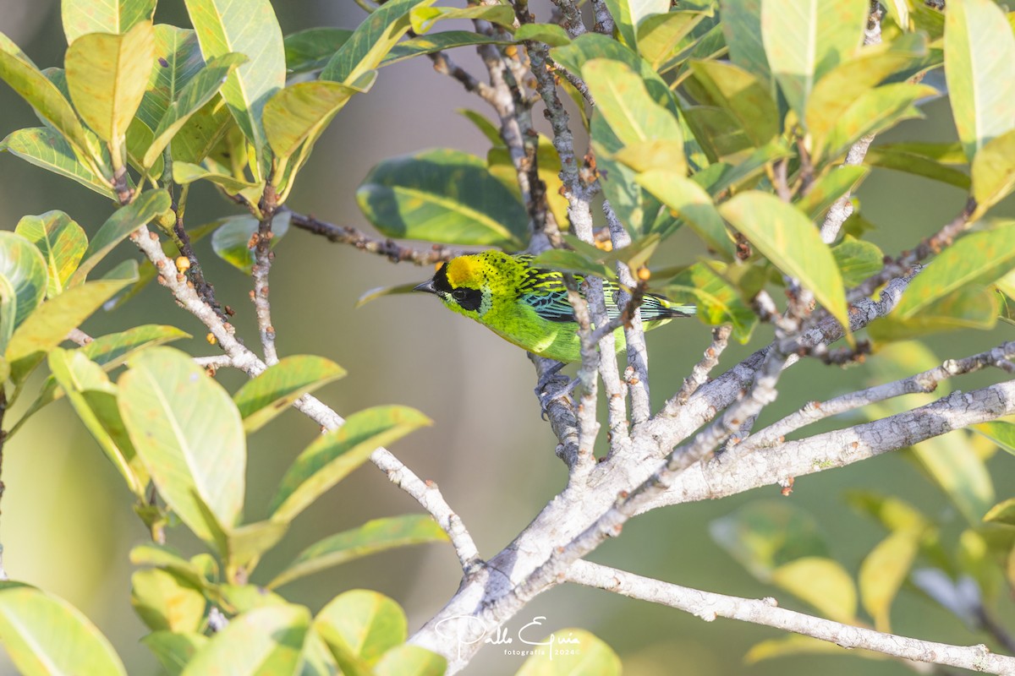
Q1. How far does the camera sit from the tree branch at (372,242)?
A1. roughly 0.517 meters

